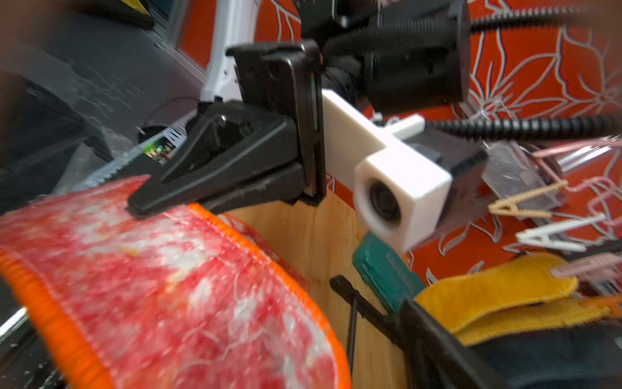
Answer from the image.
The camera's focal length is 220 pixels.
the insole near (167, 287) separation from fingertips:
58 millimeters.
